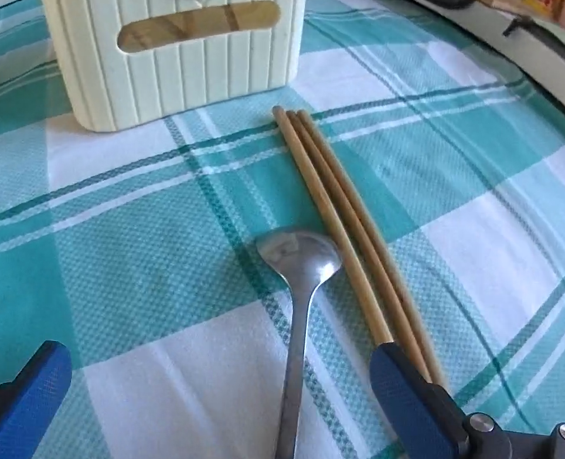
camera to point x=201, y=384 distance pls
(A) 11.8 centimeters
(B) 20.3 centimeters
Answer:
A
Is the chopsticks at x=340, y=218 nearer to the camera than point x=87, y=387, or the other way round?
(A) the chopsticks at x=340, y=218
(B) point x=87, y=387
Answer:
B
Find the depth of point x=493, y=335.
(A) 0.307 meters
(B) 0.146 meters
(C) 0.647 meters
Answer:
B
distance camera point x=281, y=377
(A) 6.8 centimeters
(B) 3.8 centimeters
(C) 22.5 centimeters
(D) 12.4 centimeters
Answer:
D
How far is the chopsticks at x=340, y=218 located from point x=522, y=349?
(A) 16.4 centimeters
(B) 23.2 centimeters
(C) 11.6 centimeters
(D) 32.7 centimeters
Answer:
C
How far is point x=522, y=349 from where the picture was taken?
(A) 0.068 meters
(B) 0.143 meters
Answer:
B
